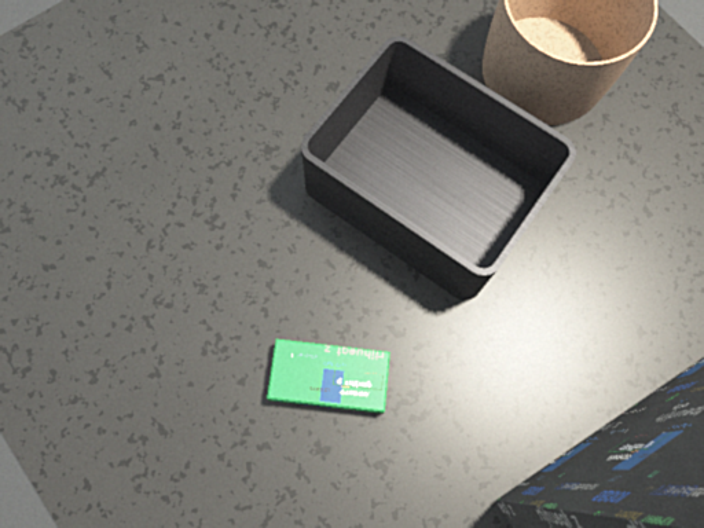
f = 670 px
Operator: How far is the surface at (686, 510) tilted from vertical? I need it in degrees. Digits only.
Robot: 0
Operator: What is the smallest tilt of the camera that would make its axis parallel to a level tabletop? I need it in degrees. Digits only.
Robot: 72
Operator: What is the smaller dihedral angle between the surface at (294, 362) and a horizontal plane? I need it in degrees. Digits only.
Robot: 0
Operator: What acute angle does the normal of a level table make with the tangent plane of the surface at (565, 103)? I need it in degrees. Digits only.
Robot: 2
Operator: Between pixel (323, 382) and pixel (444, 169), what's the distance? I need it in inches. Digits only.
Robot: 5
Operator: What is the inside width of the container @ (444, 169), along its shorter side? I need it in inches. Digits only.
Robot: 3
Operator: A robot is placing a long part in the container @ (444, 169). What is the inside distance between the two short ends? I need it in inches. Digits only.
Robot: 4
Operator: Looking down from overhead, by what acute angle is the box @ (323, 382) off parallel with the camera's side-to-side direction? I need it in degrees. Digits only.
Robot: 6
